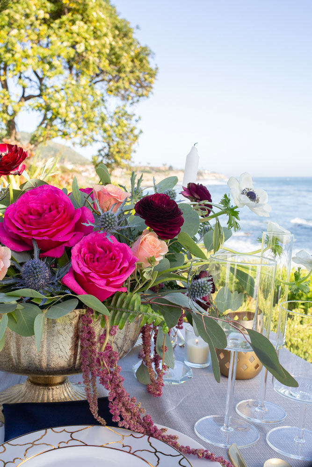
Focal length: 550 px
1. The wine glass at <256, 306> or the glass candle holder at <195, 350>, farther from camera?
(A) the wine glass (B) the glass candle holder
(B) the glass candle holder
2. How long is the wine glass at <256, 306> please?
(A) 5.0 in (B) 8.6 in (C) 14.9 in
(B) 8.6 in
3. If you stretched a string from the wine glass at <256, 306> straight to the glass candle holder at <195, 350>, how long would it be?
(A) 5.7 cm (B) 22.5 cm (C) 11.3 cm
(B) 22.5 cm
